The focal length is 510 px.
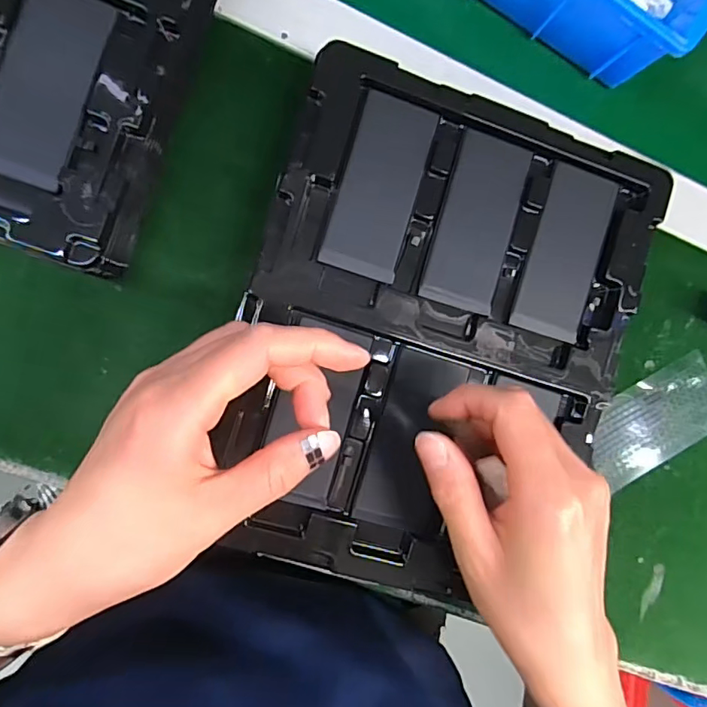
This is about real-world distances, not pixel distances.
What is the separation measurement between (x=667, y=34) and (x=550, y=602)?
309 millimetres

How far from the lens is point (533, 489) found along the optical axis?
0.20 m

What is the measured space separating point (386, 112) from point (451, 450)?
18.8 centimetres

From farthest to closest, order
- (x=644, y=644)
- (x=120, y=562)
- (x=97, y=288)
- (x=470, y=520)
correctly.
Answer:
1. (x=644, y=644)
2. (x=97, y=288)
3. (x=470, y=520)
4. (x=120, y=562)

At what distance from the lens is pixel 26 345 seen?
0.30 meters

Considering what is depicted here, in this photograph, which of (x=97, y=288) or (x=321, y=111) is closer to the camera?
(x=321, y=111)

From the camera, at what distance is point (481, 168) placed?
29.1cm

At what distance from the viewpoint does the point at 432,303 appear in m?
0.29

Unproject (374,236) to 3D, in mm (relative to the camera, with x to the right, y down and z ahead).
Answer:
(12, -65, 284)

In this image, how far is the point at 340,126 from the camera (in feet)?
0.90

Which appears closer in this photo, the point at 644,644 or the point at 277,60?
the point at 277,60

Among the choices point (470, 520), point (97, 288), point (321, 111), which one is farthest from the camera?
point (97, 288)

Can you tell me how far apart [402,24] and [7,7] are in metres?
0.24

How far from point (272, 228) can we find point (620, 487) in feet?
0.96

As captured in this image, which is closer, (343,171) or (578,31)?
(343,171)

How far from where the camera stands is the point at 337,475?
0.29 metres

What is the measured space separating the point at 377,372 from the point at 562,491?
118 mm

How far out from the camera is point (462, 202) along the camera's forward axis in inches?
11.43

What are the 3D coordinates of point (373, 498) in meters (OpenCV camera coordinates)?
(0.011, 0.082, 0.288)

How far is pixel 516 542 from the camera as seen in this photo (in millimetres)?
208

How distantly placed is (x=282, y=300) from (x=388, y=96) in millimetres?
129

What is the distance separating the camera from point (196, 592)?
0.31 m

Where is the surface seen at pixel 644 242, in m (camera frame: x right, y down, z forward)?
(0.173, -0.066, 0.303)
